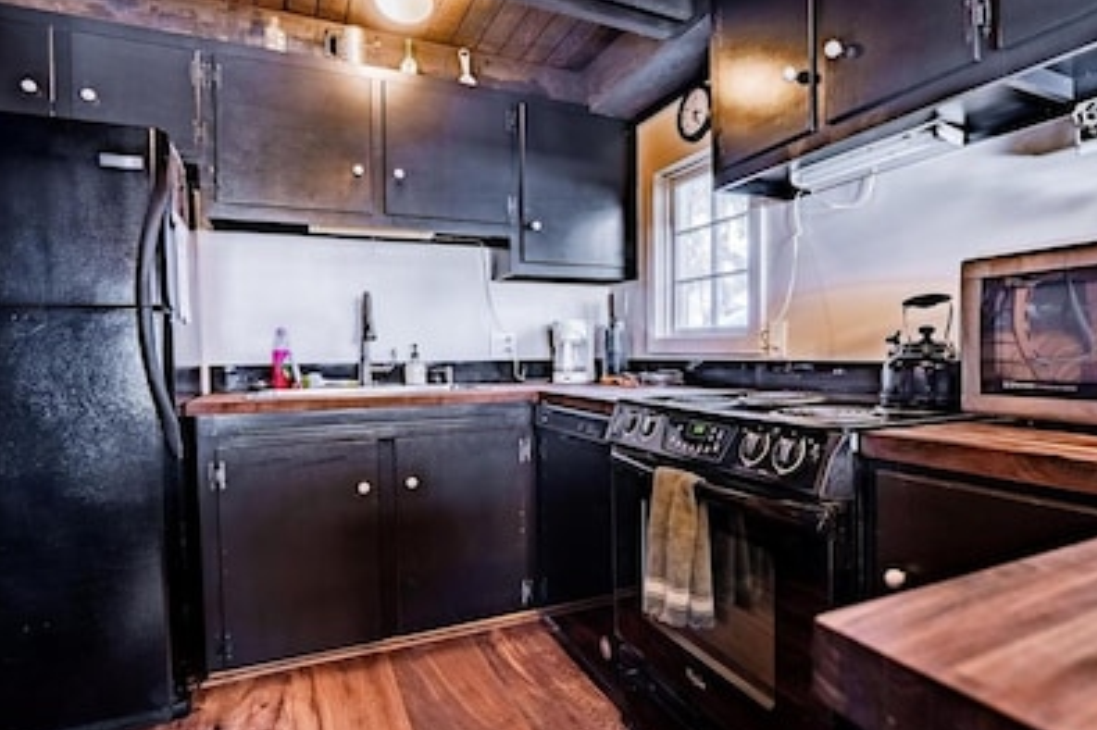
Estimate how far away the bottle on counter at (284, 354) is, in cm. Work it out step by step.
Edges: (285, 327), (284, 389)
True size ≈ 25.0 cm
Apparent size = √((285 − 284)² + (389 − 327)²) = 62 px
Focal length ≈ 680 px
Distance from the camera = focal length × true size ÷ apparent size = 680 × 25.0 ÷ 62 = 274.2 cm
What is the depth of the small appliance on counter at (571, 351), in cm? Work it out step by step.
Edges: (570, 318), (574, 384)
True size ≈ 31.5 cm
Apparent size = √((574 − 570)² + (384 − 318)²) = 66 px
Distance from the camera = focal length × true size ÷ apparent size = 680 × 31.5 ÷ 66 = 324.5 cm
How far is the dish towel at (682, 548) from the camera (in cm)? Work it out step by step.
Edges: (678, 468), (678, 628)
True size ≈ 38.6 cm
Apparent size = 628 − 468 = 160 px
Distance from the camera = focal length × true size ÷ apparent size = 680 × 38.6 ÷ 160 = 164.1 cm
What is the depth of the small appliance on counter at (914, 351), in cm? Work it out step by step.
Edges: (919, 293), (919, 411)
True size ≈ 28.8 cm
Apparent size = 411 − 293 = 118 px
Distance from the camera = focal length × true size ÷ apparent size = 680 × 28.8 ÷ 118 = 166.0 cm
